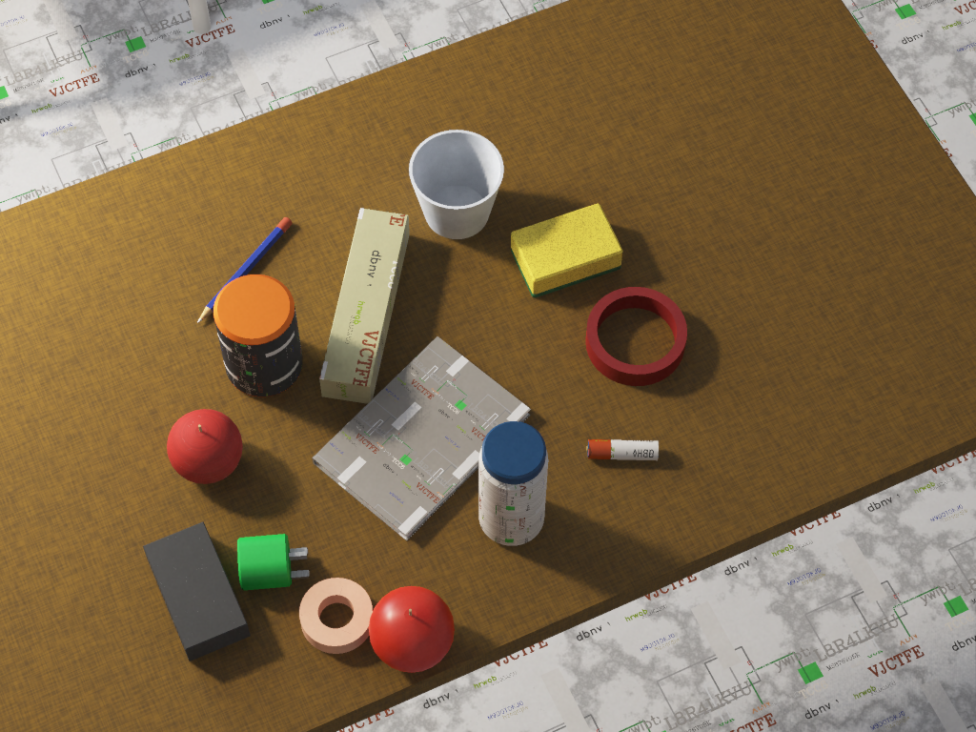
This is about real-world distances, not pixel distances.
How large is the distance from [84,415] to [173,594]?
221 mm

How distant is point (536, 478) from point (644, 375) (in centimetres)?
21.8

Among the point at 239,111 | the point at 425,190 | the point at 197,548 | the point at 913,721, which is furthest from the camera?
the point at 239,111

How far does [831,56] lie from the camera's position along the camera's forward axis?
2189 millimetres

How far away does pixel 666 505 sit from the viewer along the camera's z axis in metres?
1.95

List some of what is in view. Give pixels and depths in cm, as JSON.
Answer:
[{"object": "battery", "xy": [622, 450], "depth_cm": 195.2}]

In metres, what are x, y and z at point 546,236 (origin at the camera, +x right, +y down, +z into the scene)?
(0.057, -0.125, 2.043)

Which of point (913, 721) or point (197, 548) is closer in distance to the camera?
point (197, 548)

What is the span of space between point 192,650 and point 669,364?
51.7 cm

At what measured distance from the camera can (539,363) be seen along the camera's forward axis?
2.02m

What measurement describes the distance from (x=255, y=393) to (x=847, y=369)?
1.848 ft

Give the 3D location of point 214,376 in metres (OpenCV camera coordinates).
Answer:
(-0.260, 0.010, 2.007)

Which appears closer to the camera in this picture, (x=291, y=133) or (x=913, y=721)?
(x=291, y=133)

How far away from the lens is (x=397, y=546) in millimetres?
1924

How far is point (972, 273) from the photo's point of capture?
2065 millimetres

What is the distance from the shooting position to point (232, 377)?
1984 millimetres

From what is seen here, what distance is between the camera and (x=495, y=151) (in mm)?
2039

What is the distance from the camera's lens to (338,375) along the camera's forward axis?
196.6 centimetres
